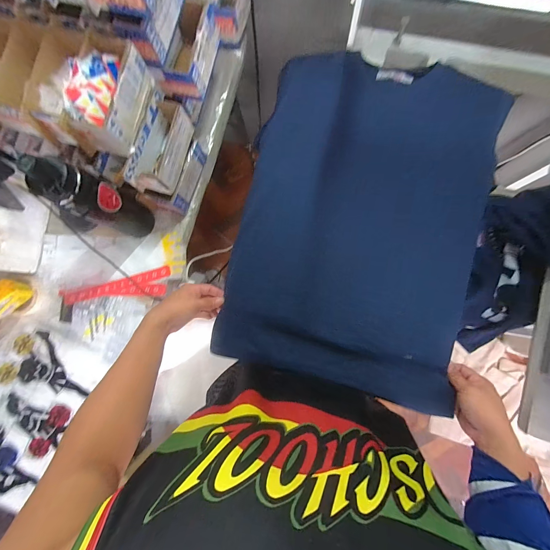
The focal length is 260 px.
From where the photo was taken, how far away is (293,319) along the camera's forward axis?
49.3 cm

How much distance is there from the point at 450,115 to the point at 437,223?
0.686 feet

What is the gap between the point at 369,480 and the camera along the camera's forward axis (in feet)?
0.729

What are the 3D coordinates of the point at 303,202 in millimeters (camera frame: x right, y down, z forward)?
(53, -138, 497)

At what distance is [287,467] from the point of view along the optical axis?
0.706 feet

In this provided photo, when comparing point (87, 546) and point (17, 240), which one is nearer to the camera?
point (87, 546)

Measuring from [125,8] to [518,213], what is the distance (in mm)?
734

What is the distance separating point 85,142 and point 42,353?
0.508 m

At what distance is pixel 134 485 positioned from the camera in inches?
7.49

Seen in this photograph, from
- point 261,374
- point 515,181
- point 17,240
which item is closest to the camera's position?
point 261,374

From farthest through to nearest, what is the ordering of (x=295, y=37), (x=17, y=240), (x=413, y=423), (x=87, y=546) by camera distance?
(x=413, y=423) → (x=295, y=37) → (x=17, y=240) → (x=87, y=546)

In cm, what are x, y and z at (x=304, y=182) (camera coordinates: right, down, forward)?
(5.6, -17.4, 49.2)

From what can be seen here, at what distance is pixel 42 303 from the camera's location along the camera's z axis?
65.7 cm

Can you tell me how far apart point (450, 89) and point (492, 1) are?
0.145 meters

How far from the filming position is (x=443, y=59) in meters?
0.613

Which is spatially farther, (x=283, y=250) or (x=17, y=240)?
(x=17, y=240)

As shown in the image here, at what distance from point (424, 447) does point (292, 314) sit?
122.6 cm

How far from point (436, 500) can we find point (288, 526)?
0.137m

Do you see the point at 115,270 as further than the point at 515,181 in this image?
No

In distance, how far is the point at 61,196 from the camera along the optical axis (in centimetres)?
40.0

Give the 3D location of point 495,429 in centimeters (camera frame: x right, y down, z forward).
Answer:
(32.6, 22.8, 38.8)

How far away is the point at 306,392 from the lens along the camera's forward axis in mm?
470

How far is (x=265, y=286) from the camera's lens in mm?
485
